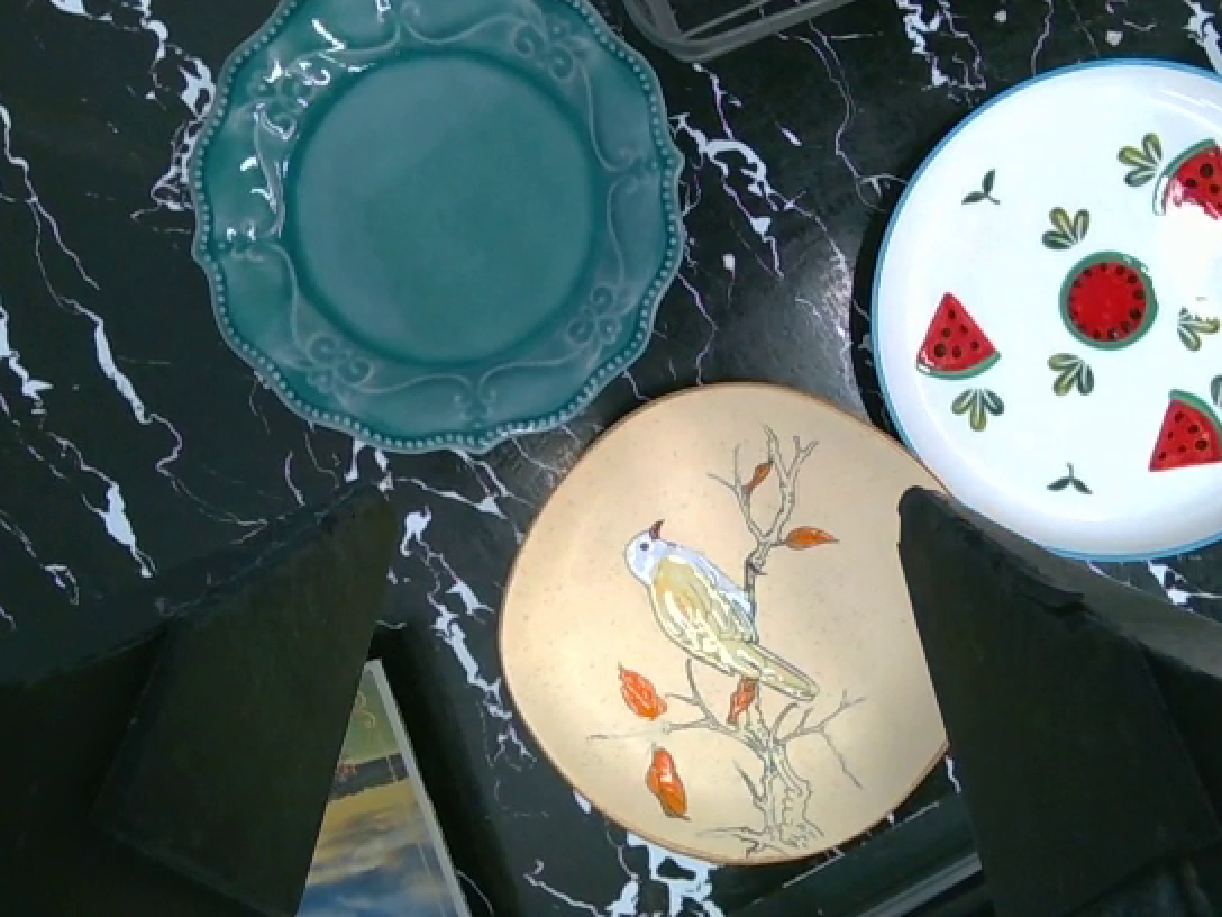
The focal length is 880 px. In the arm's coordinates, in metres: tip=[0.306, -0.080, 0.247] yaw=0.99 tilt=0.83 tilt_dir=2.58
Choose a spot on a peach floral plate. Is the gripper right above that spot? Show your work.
Peach floral plate: at (713, 659)
Spot straight below the gripper: (665, 414)
Gap right in the picture ≈ 0.022 m
Gap up in the picture ≈ -0.108 m
Picture right, in the arm's axes = (cos(yaw), sin(yaw)) = (cos(0.99), sin(0.99)) = (0.549, 0.836)
Picture up, in the arm's axes = (-sin(yaw), cos(yaw)) = (-0.836, 0.549)
Move = gap right × picture right + gap up × picture up = 0.022 × (0.549, 0.836) + (-0.108) × (-0.836, 0.549) = (0.102, -0.041) m
Target = tip + move = (0.306, -0.080) + (0.102, -0.041) = (0.408, -0.121) m
Length of the move = √(0.102² + (-0.041)²) = 0.110 m
Lined up (within 0.02 m)? 0.110 ≥ 0.02, so no
